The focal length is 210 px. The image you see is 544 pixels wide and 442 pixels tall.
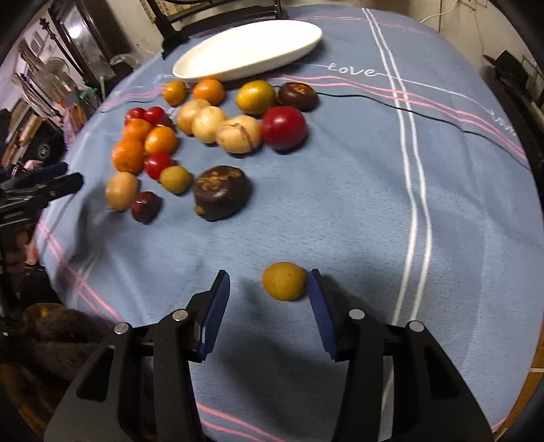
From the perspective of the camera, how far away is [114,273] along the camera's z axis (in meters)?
0.17

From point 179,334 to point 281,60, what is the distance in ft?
0.93

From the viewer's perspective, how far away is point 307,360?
0.11 metres

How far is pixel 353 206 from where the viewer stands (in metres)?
0.14

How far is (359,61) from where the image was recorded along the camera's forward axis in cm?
20.9

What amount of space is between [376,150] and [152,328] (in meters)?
0.20

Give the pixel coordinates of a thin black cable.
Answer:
(408,110)

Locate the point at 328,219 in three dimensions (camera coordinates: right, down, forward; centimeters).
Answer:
(4.2, -0.2, 14.5)

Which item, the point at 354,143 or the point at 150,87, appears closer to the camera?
the point at 354,143

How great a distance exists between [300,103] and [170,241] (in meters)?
0.18

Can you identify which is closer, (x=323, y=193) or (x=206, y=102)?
(x=323, y=193)

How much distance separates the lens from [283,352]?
0.385 ft

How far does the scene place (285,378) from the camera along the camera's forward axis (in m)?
0.11

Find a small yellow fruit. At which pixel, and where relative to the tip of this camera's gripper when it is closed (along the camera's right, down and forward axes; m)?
(284, 281), offset (0.008, -0.002, -0.012)

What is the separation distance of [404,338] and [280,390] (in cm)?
9.3

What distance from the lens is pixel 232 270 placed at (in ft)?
0.48

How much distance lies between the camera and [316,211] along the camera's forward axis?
149 mm

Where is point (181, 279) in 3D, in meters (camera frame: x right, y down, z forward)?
(-0.070, 0.046, 0.151)

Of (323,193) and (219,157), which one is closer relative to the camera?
(323,193)
